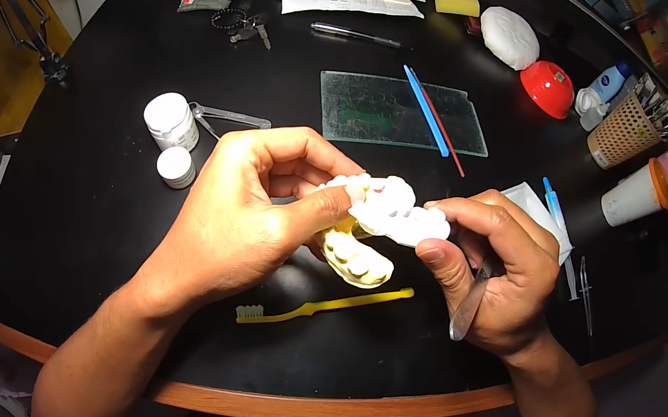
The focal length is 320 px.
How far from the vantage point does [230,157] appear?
159 mm

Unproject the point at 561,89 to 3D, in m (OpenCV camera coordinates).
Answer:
(0.377, -0.203, 0.390)

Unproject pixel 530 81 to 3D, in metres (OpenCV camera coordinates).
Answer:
(0.327, -0.216, 0.417)

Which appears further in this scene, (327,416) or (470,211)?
(327,416)

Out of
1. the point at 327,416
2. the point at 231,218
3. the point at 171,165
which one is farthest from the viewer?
the point at 171,165

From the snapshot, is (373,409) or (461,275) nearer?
(461,275)

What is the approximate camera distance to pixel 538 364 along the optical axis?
18.3cm

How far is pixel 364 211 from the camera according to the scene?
0.18 meters

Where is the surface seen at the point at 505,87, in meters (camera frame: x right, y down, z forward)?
(0.307, -0.219, 0.471)

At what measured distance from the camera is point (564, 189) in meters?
0.51

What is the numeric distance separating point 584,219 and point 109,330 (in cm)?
72.6

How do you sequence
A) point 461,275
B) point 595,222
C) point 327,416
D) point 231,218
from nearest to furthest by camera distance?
point 231,218 < point 461,275 < point 327,416 < point 595,222

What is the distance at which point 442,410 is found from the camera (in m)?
0.23

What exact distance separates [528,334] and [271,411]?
21.1 cm

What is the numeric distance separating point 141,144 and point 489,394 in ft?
1.48

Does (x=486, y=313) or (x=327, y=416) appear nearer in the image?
(x=486, y=313)

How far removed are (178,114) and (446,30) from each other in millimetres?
482

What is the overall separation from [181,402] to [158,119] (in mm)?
252

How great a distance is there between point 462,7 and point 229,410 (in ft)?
2.17

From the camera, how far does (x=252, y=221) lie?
146 mm

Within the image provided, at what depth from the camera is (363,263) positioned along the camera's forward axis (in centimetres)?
17.1

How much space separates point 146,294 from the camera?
0.14 metres

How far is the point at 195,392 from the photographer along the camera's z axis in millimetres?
212
